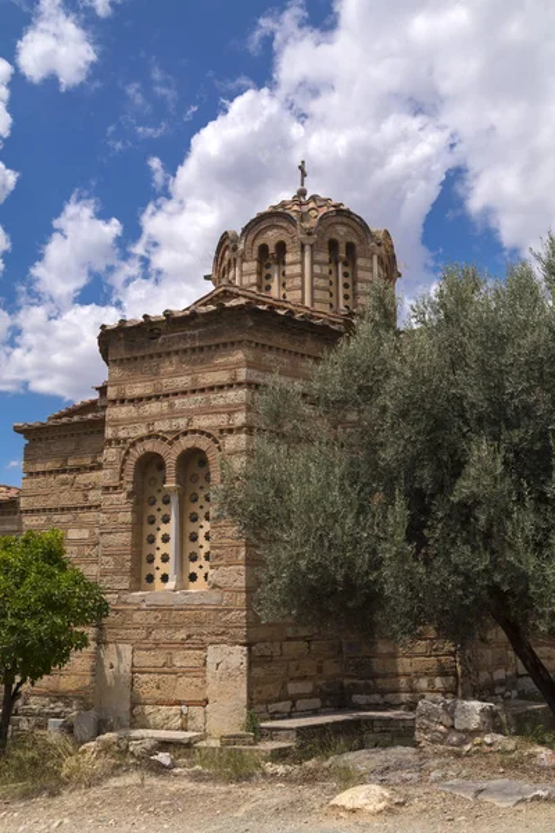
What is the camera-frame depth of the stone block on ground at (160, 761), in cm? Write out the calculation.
Edge pixels: (152, 755), (172, 768)
True size across the view ≈ 26.7 cm
Apparent size = √((172 - 152)² + (768 - 755)²) = 24 px
Focal length ≈ 760 px
Depth = focal length · true size / apparent size = 760 · 26.7 / 24 = 845.5 cm
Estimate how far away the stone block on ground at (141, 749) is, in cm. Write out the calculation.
Edge pixels: (128, 750), (159, 745)
True size across the view ≈ 36.2 cm
Apparent size = √((159 - 128)² + (750 - 745)²) = 31 px
Depth = focal length · true size / apparent size = 760 · 36.2 / 31 = 887.5 cm
